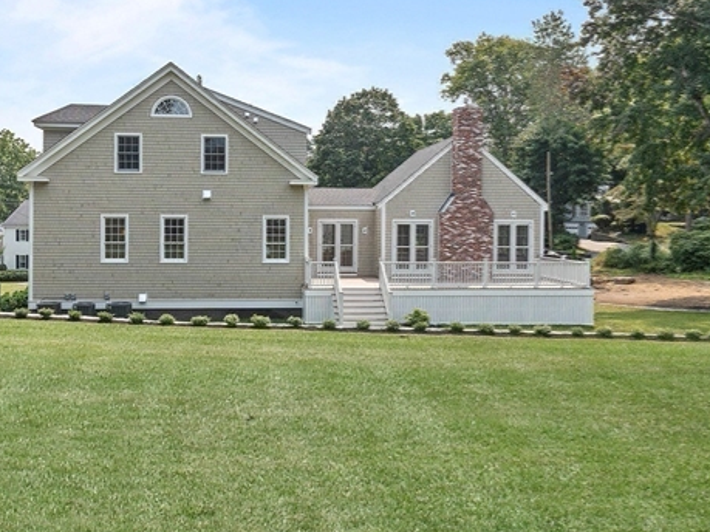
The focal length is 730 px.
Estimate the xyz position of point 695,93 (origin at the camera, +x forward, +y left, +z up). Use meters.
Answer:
(23.67, -10.63, 5.53)

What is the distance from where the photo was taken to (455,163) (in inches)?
858

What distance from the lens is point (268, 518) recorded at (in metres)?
5.78

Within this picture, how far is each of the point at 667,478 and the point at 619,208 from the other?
42503 millimetres

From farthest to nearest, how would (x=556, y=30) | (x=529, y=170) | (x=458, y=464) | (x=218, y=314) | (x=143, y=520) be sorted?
(x=556, y=30) > (x=529, y=170) > (x=218, y=314) > (x=458, y=464) > (x=143, y=520)

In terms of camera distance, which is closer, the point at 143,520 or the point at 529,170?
the point at 143,520

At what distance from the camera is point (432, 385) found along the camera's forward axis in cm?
988

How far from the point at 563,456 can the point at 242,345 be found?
6232mm

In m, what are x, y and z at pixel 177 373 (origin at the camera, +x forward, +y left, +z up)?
(9.74, 2.43, -1.43)

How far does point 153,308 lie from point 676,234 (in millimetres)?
29550

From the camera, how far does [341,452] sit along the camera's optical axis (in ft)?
23.8

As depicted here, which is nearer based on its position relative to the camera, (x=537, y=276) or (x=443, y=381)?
(x=443, y=381)

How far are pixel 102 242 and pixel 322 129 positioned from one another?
27.2 metres

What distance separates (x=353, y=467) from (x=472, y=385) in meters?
3.41

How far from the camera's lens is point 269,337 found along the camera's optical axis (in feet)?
44.8

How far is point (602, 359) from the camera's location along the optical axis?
1186cm

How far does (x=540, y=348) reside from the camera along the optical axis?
1300cm

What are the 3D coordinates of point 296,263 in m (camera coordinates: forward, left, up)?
(19.36, 1.64, 0.10)

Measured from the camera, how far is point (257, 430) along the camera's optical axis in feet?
25.3

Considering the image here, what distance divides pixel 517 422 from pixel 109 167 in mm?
13419

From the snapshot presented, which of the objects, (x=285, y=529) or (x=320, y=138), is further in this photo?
(x=320, y=138)

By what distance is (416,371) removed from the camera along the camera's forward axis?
1071 centimetres

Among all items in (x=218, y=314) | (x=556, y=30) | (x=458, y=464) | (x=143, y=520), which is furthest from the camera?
(x=556, y=30)
